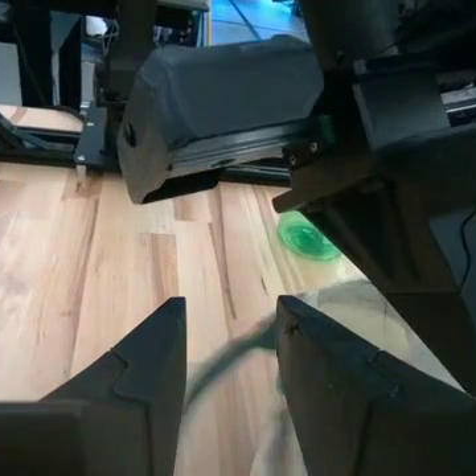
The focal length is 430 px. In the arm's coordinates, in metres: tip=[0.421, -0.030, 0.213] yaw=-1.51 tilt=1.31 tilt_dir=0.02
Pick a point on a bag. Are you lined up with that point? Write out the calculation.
Bag: pixel (224, 364)
Spot straight below the gripper: below the image
Offset right in the image ≈ 0.049 m
Offset up in the image ≈ 0.159 m
Image right, in the arm's axes = (cos(yaw), sin(yaw)) = (cos(-1.51), sin(-1.51)) = (0.061, -0.998)
Image up, in the arm's axes = (-sin(yaw), cos(yaw)) = (0.998, 0.061)
Move = offset right × image right + offset up × image up = 0.049 × (0.061, -0.998) + 0.159 × (0.998, 0.061) = (0.162, -0.039) m
Target = tip + move = (0.421, -0.030) + (0.162, -0.039) = (0.583, -0.069) m
Length of the move = √(0.162² + (-0.039)²) = 0.167 m
Lined up (within 0.02 m)? 0.167 ≥ 0.02, so no
